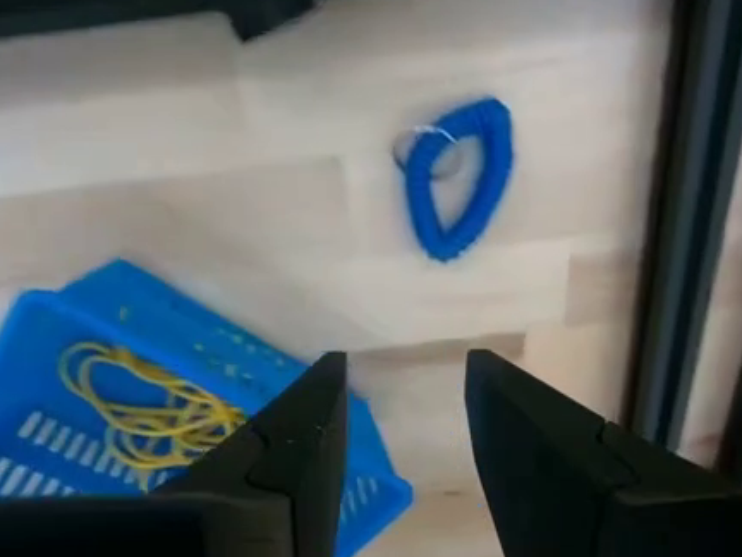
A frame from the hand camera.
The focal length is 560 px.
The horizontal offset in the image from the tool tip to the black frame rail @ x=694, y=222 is 11.1 centimeters right.
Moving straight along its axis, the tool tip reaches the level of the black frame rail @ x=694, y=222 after 10.5 centimeters.
